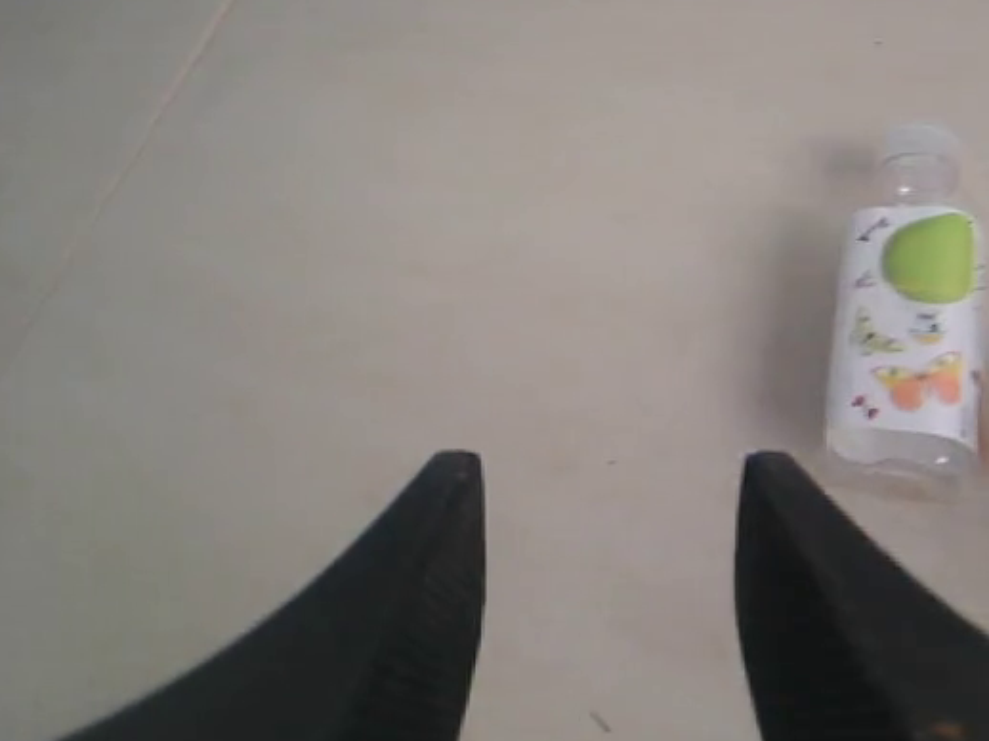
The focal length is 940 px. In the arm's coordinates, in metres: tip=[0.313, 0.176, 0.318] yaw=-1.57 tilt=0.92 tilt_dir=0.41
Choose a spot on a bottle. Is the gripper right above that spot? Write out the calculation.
Bottle: at (915, 317)
Going straight down, the gripper lands at: (968, 671)
Gap right in the picture ≈ 0.006 m (measured in the arm's xy plane; from this camera angle, the point appears left of the landing spot)
Gap up in the picture ≈ 0.138 m
Picture right, in the arm's axes = (cos(yaw), sin(yaw)) = (cos(-1.57), sin(-1.57)) = (0.001, -1.000)
Picture up, in the arm's axes = (-sin(yaw), cos(yaw)) = (1.000, 0.001)
Move = gap right × picture right + gap up × picture up = 0.006 × (0.001, -1.000) + 0.138 × (1.000, 0.001) = (0.138, -0.006) m
Goal = tip + move = (0.313, 0.176) + (0.138, -0.006) = (0.451, 0.170) m
Length of the move = √(0.138² + (-0.006)²) = 0.138 m
Lined up (within 0.02 m)? 0.138 ≥ 0.02, so no
